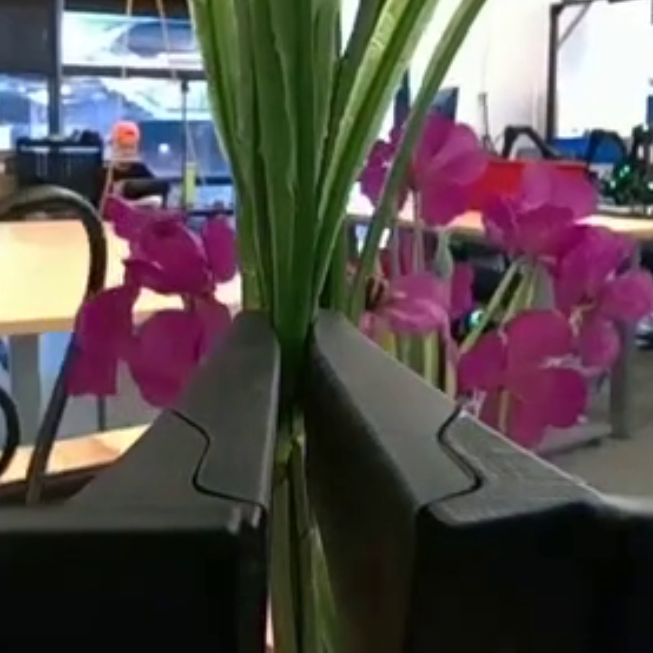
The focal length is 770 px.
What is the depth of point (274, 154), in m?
0.11
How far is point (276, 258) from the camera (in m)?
0.11
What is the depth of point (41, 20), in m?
4.59
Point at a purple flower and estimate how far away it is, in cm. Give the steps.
Location: (182, 262)
Edge pixels: (139, 392), (171, 213)
Span in pixels = √((171 − 139)² + (392 − 213)²) = 182 px
Physical span ≈ 4.5 cm
Distance from the camera = focal length × physical span / span in pixels = 770 × 4.5 / 182 = 19.0 cm
